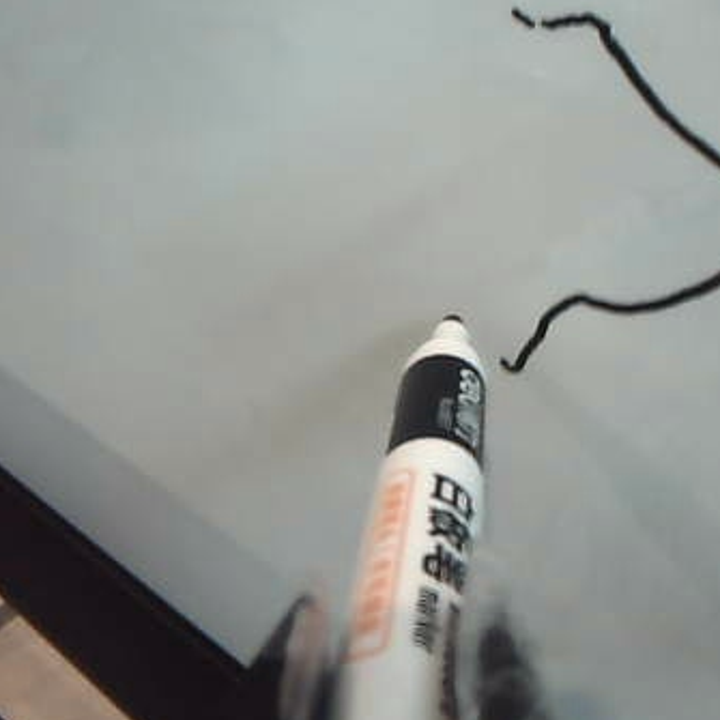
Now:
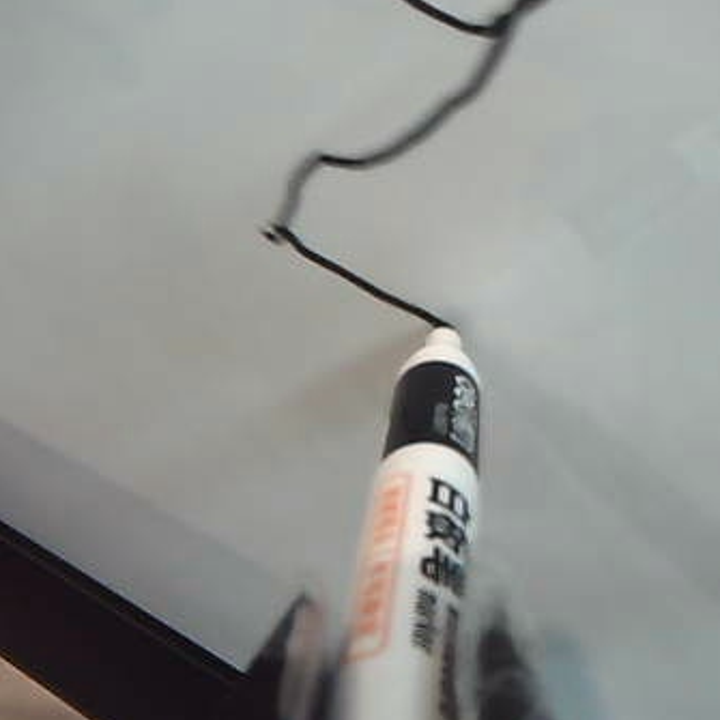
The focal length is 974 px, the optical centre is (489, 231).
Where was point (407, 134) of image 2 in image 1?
[683, 287]
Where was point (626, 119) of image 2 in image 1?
out of view
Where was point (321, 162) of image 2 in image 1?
[578, 302]
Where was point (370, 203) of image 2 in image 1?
[626, 347]
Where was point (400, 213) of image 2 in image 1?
[659, 362]
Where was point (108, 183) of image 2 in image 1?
[334, 287]
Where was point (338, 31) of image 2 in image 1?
[623, 179]
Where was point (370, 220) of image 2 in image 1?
[622, 364]
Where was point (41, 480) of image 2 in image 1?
[200, 551]
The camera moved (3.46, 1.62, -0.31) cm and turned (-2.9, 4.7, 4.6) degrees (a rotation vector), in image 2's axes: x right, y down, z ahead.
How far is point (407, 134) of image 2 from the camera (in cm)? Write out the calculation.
Same point in image 1: (683, 287)
Lens distortion: small
Corrected for the turn = (683, 287) rotated by (2.9, -4.7, -4.6) degrees = (603, 225)
Disparity in x = 603 - 407 = 196 px
Pixels from centre = 603 - 489 = 114 px
Depth = (focal length * move right - pixels from centre * move ahead) / disparity = (974 * 3.46 - 114 * (-0.31)) / 196 = (3370.04 - (-35.34)) / 196 = 3405.38 / 196 = 17.4 cm
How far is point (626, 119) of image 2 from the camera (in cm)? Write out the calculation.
Same point in image 1: out of view, so can't triangulate
Depth ~ 15.1 cm
